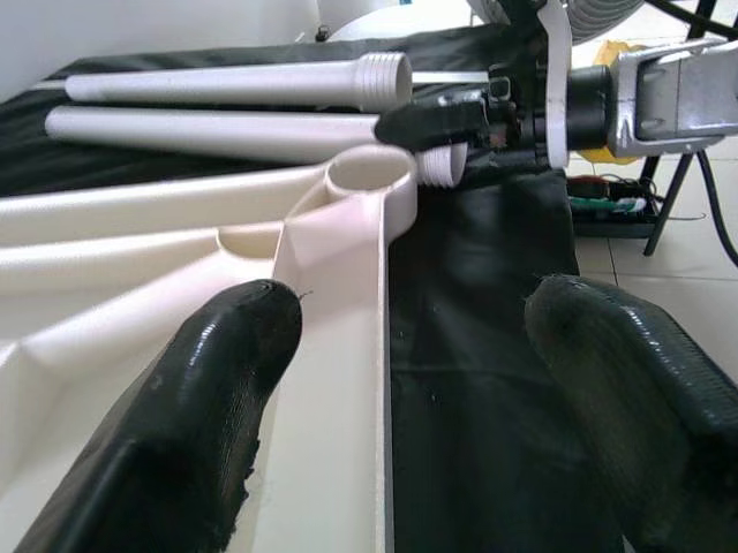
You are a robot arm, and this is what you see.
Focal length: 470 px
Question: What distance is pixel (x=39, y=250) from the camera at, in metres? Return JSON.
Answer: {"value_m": 0.281}

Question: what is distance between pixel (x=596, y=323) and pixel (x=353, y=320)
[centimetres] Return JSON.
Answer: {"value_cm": 18.3}

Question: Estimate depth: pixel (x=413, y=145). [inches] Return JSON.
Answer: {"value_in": 12.1}

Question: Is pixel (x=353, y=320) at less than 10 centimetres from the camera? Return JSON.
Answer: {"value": false}

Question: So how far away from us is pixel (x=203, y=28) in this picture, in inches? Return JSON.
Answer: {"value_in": 34.0}

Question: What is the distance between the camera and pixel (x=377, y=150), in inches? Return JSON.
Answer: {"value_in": 12.4}

